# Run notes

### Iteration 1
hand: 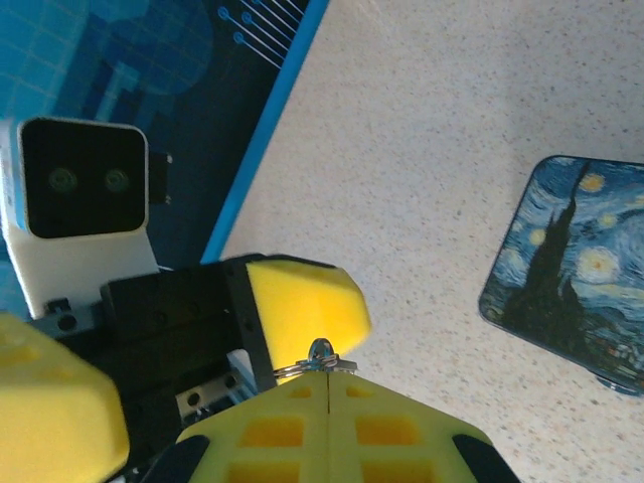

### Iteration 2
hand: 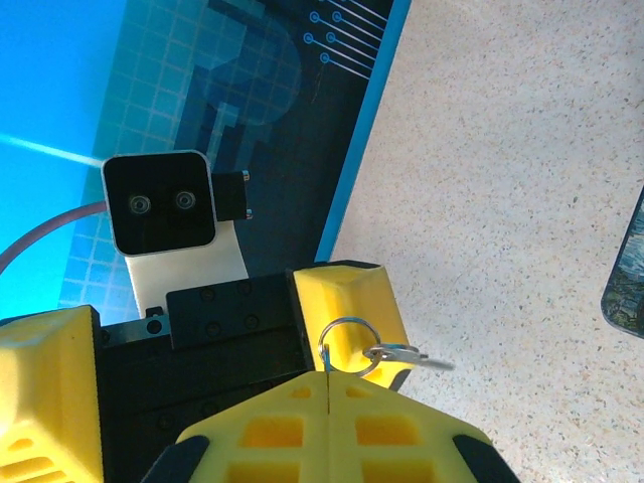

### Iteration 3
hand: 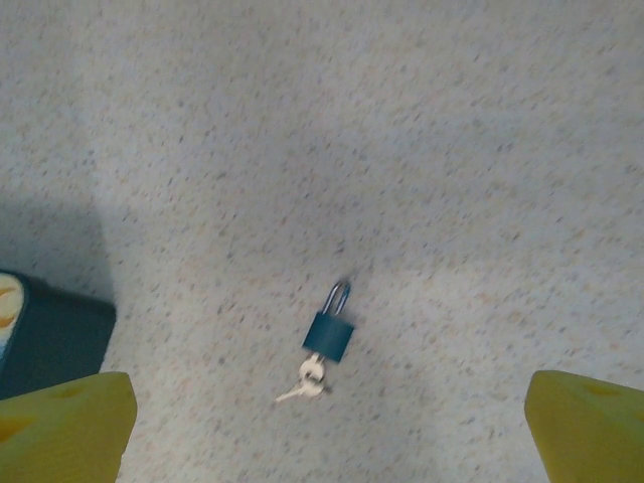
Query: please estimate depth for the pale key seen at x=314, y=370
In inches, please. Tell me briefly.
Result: Looks like 9.3in.
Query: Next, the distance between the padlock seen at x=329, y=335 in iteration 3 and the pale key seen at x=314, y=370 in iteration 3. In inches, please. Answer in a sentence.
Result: The distance is about 1.0in.
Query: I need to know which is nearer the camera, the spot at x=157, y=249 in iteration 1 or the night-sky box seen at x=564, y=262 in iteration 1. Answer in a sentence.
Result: The closer one is the night-sky box seen at x=564, y=262 in iteration 1.
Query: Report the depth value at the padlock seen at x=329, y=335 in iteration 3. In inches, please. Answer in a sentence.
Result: Its depth is about 9.1in.
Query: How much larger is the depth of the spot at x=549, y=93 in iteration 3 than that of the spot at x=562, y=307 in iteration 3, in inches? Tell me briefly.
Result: Looks like 1.7in.
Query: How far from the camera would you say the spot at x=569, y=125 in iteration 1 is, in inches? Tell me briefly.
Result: Maybe 13.7in.
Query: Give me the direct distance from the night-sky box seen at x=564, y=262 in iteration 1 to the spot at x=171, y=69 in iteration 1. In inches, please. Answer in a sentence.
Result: It comes to 24.7in.
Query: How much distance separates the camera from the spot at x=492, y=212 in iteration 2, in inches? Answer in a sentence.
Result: It's 16.2in away.
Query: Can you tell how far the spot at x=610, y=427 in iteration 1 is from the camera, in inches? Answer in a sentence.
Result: Its depth is about 10.8in.
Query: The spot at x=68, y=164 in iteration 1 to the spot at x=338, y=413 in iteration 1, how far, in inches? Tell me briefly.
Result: Roughly 5.0in in a straight line.
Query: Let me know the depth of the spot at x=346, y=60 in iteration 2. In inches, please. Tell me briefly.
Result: Maybe 28.4in.
